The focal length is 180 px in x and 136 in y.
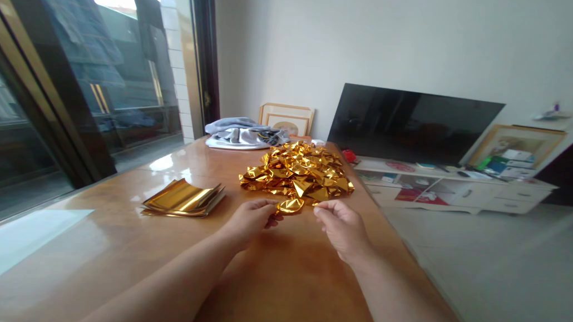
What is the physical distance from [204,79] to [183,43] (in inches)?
10.53

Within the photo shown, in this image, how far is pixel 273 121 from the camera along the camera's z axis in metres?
1.64

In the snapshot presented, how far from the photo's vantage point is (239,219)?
11.75 inches

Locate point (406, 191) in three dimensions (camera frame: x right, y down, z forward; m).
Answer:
(1.284, 0.432, 1.832)

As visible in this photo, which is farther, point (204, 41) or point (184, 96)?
point (184, 96)

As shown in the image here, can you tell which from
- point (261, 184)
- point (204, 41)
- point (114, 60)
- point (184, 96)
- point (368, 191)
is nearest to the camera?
point (261, 184)

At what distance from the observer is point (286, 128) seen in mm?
1679

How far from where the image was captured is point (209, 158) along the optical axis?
160.3 cm

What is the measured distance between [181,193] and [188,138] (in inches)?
53.10

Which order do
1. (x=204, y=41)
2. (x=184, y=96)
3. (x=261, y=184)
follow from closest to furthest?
(x=261, y=184), (x=204, y=41), (x=184, y=96)

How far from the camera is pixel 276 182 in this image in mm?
532

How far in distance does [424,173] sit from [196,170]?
2.07 metres

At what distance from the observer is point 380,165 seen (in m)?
1.58

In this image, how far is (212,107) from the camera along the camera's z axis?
1393 mm

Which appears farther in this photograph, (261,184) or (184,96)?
(184,96)

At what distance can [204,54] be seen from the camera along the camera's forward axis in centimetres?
116.6

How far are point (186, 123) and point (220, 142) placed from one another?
2.679 ft

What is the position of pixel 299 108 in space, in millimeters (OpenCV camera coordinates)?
(120, -638, 1612)

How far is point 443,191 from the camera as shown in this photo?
170.2 centimetres

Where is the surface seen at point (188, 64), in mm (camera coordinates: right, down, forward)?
(-633, -834, 1181)

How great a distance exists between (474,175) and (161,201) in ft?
7.68

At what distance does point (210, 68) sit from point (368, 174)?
168.3 cm
